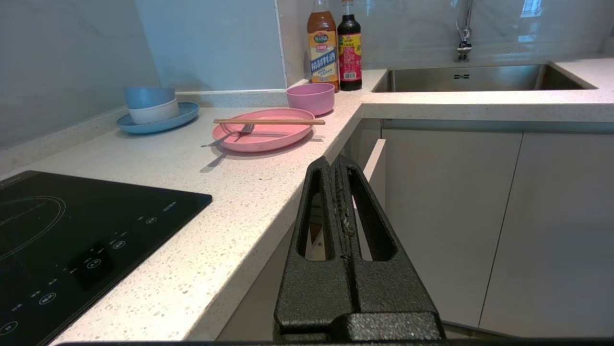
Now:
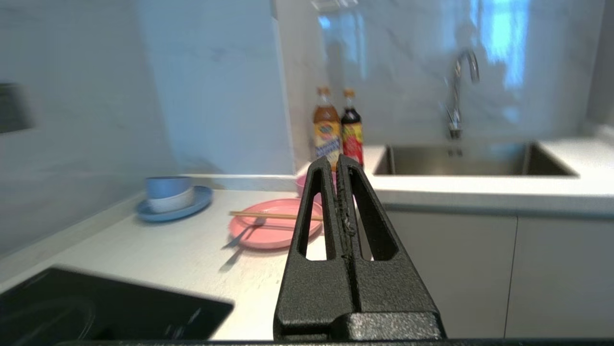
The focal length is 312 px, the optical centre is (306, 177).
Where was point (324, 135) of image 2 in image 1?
[320, 46]
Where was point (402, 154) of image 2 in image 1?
[404, 78]
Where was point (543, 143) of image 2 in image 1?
[559, 64]
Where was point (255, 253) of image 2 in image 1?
[239, 156]
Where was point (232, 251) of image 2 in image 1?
[215, 155]
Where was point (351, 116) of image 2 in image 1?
[349, 24]
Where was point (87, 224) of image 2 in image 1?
[65, 135]
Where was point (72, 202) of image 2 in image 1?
[45, 109]
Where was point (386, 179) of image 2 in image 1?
[385, 96]
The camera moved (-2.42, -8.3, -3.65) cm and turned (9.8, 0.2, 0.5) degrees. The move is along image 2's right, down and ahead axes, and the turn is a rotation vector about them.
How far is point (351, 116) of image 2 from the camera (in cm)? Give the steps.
Match in image 1: (349, 24)
Lens distortion: small
Without the rotation = (349, 24) rotated by (-9.8, -0.2, -0.5) degrees = (344, 85)
Shift in y = 85 − 116 = -31 px
Pixels from centre = 85 − 177 = -92 px
Depth = (focal length × move down − pixels from centre × move ahead) ÷ shift = (312 × (-8.3) − (-92) × (-3.65)) ÷ (-31) = (-2589.6 − 335.8) ÷ (-31) = -2925.4 ÷ (-31) = 94.4 cm
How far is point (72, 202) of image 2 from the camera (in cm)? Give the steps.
Match in image 1: (45, 109)
Lens distortion: small
Without the rotation = (45, 109) rotated by (-9.8, -0.2, -0.5) degrees = (48, 166)
Shift in y = 166 − 202 = -36 px
Pixels from centre = 166 − 177 = -11 px
Depth = (focal length × move down − pixels from centre × move ahead) ÷ shift = (312 × (-8.3) − (-11) × (-3.65)) ÷ (-36) = (-2589.6 − 40.15) ÷ (-36) = -2629.75 ÷ (-36) = 73.0 cm
